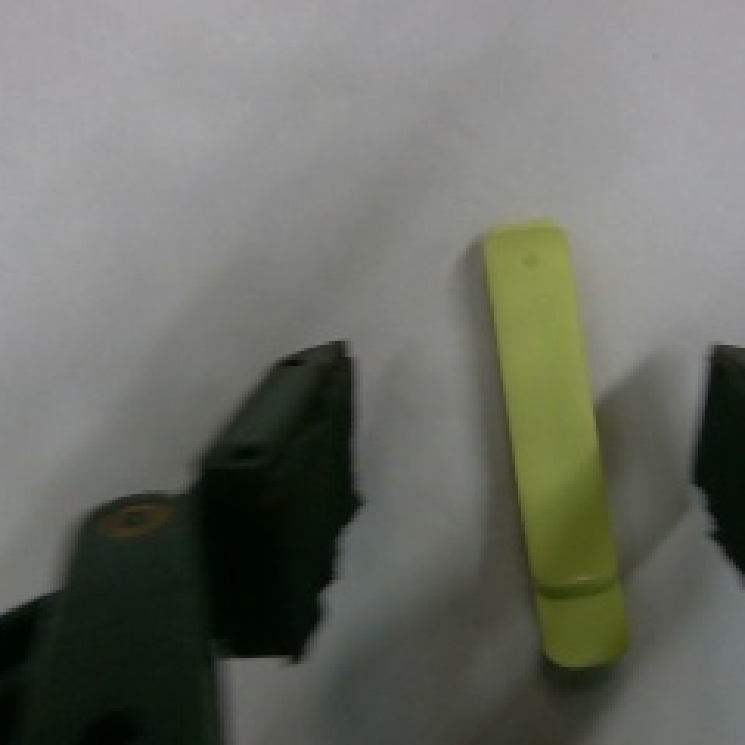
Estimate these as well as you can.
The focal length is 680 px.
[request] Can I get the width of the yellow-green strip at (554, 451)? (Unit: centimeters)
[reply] 1.3
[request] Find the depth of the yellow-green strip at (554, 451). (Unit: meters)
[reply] 0.103
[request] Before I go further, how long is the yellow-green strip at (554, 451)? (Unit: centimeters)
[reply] 6.8
